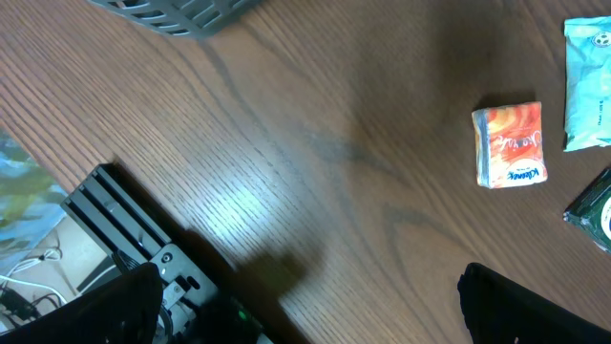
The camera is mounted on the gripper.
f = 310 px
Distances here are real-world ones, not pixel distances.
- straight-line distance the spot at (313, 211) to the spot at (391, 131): 4 inches
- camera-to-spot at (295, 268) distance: 13 inches
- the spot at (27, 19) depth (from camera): 12 inches
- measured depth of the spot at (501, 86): 12 inches
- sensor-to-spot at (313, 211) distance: 12 inches
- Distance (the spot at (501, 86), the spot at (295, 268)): 11 inches
